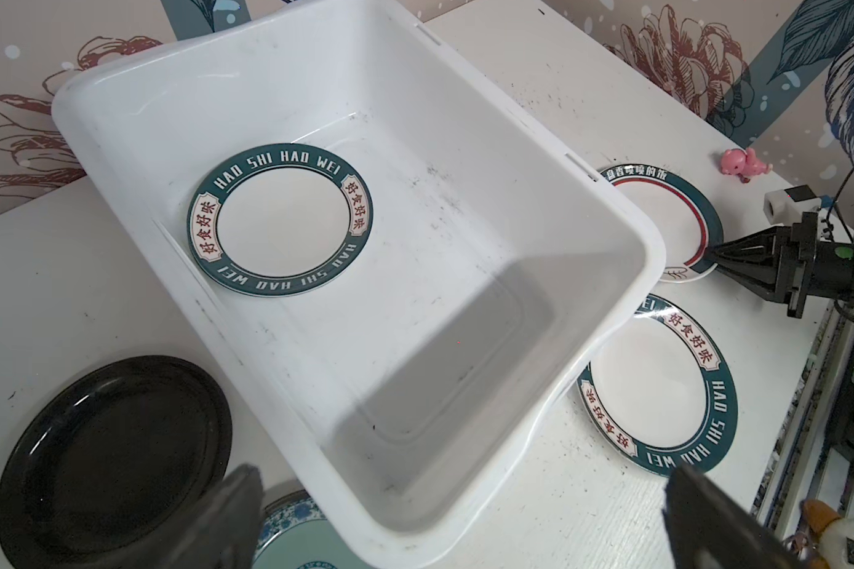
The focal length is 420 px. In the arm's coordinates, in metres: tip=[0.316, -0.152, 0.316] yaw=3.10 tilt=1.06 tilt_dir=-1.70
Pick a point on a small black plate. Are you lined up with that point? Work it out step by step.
Small black plate: at (111, 473)
Spot straight below the gripper: (411, 520)
Error right in the image ~ -0.225 m
Error up in the image ~ 0.035 m
Image right, in the arm's axes = (cos(yaw), sin(yaw)) = (cos(3.10), sin(3.10)) = (-0.999, 0.042)
Image up, in the arm's axes = (-sin(yaw), cos(yaw)) = (-0.042, -0.999)
Move = error right * image right + error up * image up = -0.225 * (-0.999, 0.042) + 0.035 * (-0.042, -0.999) = (0.223, -0.044) m
Goal = tip + move = (0.316, -0.152) + (0.223, -0.044) = (0.539, -0.196) m
Distance to move = sqrt(0.223**2 + (-0.044)**2) = 0.227 m
Lined up (within 0.02 m)? 0.227 >= 0.02, so no
